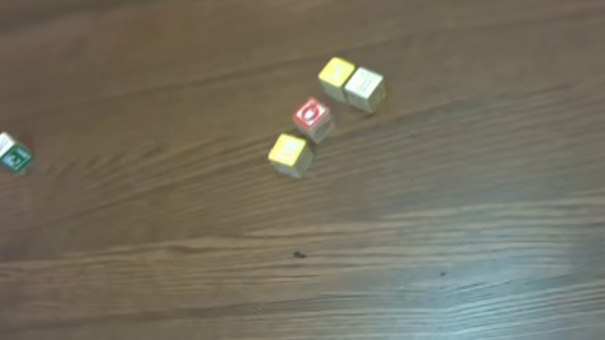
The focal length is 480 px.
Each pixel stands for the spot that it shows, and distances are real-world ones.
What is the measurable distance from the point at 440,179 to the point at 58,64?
556 mm

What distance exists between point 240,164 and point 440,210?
0.222 m

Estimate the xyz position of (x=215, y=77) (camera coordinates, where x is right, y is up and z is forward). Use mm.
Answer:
(-103, 111, 607)

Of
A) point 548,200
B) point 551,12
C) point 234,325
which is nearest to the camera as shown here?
point 548,200

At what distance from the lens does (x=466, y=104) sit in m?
0.476

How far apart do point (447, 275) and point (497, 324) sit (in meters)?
0.058

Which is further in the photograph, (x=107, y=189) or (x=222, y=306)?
(x=107, y=189)

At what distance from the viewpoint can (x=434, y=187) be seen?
44.7 centimetres

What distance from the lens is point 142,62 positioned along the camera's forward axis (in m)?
0.661

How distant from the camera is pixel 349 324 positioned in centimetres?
41.4

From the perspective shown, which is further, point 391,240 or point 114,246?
point 114,246

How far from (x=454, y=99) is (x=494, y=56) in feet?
0.214

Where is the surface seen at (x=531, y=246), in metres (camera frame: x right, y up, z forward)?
(0.199, -0.066, 0.391)

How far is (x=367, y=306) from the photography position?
41.6 cm

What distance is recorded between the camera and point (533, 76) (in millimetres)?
465

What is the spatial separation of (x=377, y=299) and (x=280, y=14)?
1.256 feet

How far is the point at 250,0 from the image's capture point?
0.651 meters

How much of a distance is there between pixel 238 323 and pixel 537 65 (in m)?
0.389

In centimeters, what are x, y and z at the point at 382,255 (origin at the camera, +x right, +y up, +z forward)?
(7.4, -7.8, 43.3)

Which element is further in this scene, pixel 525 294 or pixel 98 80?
pixel 98 80

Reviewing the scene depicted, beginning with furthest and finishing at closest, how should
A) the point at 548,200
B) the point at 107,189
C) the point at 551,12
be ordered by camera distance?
1. the point at 107,189
2. the point at 551,12
3. the point at 548,200

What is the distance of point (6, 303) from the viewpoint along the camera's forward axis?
1.798 feet

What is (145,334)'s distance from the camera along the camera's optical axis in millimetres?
476
